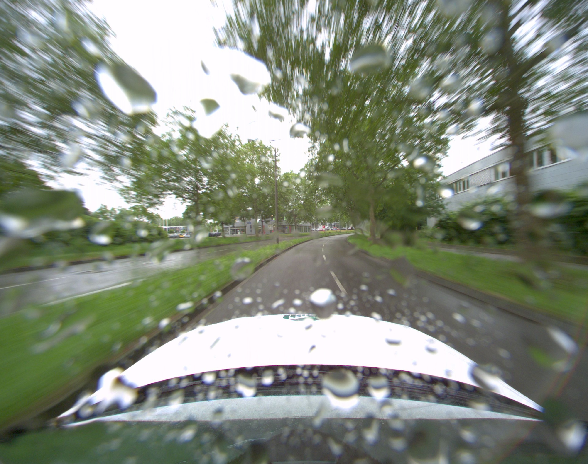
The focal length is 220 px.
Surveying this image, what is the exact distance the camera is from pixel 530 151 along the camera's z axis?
18.8 ft

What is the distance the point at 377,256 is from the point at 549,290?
26.7 feet

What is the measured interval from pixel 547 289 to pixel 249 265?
8.37 metres

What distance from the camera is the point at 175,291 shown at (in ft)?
15.4

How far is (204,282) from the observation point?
530 cm

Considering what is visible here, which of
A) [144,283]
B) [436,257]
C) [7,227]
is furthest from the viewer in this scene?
[7,227]

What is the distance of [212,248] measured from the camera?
2177 centimetres

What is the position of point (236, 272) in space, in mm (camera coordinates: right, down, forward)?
(-1977, 1334, 7086)

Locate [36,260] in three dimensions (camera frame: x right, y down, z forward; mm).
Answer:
(-11683, 1318, 9808)

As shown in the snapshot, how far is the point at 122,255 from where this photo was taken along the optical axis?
13405mm

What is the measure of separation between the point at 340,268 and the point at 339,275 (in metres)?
1.53

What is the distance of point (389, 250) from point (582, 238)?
803 cm

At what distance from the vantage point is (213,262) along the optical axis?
871 cm

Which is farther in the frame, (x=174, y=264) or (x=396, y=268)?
(x=396, y=268)

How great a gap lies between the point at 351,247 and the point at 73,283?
61.7ft

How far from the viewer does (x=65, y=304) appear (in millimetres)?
3843

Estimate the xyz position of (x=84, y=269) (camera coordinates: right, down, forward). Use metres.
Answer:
(-9.45, 1.67, 9.72)

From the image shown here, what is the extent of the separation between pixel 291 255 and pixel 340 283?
819cm

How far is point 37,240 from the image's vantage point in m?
17.8

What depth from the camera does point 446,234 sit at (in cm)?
2116

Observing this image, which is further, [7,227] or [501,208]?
[7,227]

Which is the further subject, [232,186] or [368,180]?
[232,186]

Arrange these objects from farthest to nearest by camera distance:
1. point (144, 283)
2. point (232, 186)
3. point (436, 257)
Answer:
1. point (232, 186)
2. point (436, 257)
3. point (144, 283)
